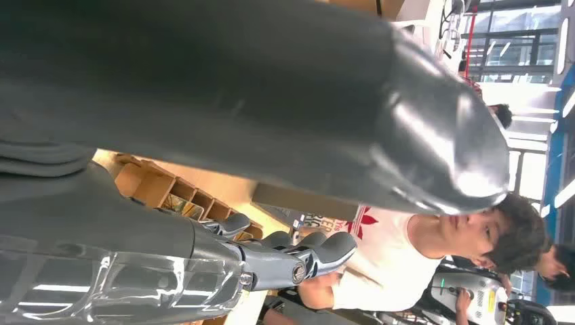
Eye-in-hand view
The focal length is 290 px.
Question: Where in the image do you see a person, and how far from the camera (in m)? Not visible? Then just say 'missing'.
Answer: column 400, row 254, 0.890 m

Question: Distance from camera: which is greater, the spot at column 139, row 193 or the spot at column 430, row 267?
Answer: the spot at column 430, row 267

